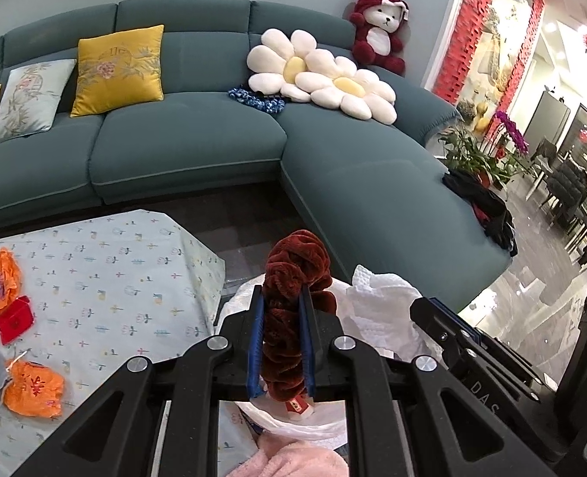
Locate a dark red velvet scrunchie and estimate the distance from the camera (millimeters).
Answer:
(295, 288), 118 millimeters

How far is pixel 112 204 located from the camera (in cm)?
76.7

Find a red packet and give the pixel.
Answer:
(17,325)

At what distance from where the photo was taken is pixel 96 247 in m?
0.376

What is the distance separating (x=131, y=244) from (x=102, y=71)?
88.7cm

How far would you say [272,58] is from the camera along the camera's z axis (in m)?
1.072

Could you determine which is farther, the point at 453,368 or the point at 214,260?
the point at 214,260

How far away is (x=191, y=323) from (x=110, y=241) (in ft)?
0.727

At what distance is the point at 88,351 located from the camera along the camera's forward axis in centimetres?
26.3

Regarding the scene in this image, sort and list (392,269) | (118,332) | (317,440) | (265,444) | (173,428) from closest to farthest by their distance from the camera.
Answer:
(173,428) → (317,440) → (265,444) → (118,332) → (392,269)

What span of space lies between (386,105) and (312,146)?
0.573m

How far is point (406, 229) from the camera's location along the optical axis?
633mm

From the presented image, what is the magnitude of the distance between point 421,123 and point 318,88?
0.557 m

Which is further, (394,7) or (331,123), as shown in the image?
(394,7)

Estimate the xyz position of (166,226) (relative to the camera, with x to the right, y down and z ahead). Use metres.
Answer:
(-0.231, -0.020, 0.447)

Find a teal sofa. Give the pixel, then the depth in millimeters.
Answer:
[194, 150], 766 millimeters

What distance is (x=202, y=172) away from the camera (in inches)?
32.01

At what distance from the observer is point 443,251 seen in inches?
24.00

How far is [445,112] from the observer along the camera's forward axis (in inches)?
43.99

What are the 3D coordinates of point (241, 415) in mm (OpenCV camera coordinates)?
(-62, 224, 276)
